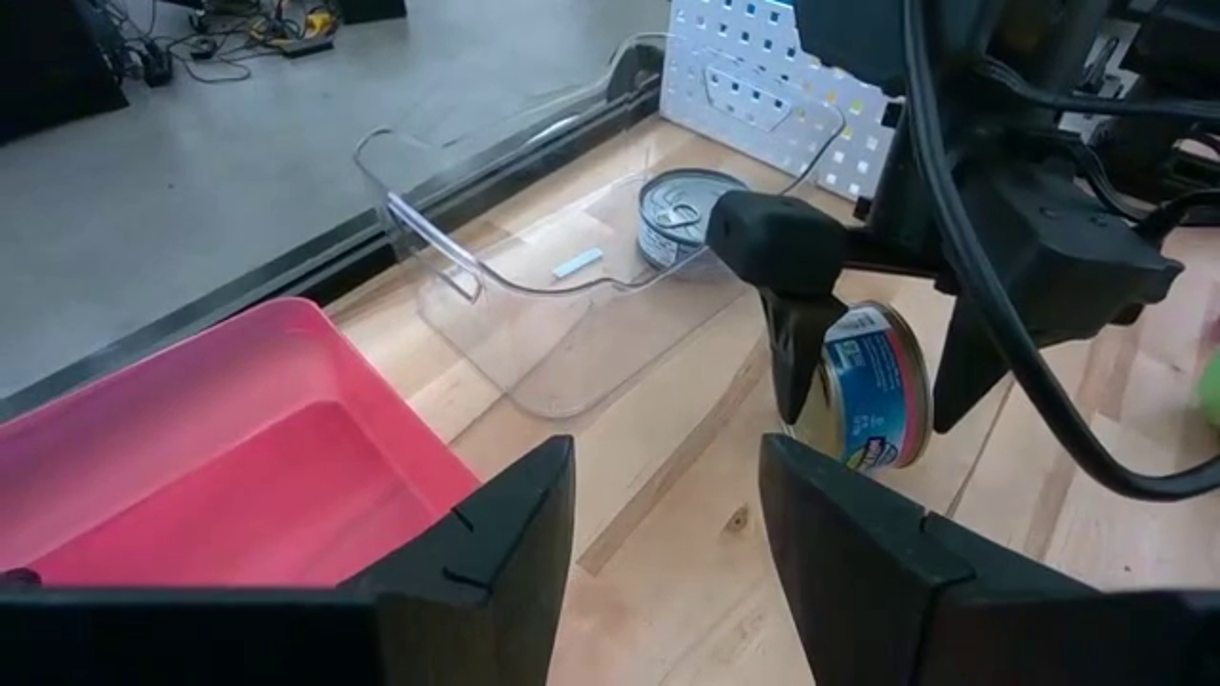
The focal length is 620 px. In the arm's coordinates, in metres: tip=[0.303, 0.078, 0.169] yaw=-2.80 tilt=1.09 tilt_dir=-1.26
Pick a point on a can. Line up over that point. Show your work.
Can: at (875, 387)
Where the gripper would land: below the image
Gap right in the image ≈ 0.110 m
Gap up in the image ≈ 0.109 m
Image right, in the arm's axes = (cos(yaw), sin(yaw)) = (cos(-2.80), sin(-2.80)) = (-0.942, -0.335)
Image up, in the arm's axes = (-sin(yaw), cos(yaw)) = (0.335, -0.942)
Move = gap right * image right + gap up * image up = 0.110 * (-0.942, -0.335) + 0.109 * (0.335, -0.942) = (-0.067, -0.140) m
Goal = tip + move = (0.303, 0.078) + (-0.067, -0.140) = (0.236, -0.062) m
Distance to move = sqrt((-0.067)^2 + (-0.140)^2) = 0.155 m
Already lined up (within 0.02 m)? 0.155 >= 0.02, so no
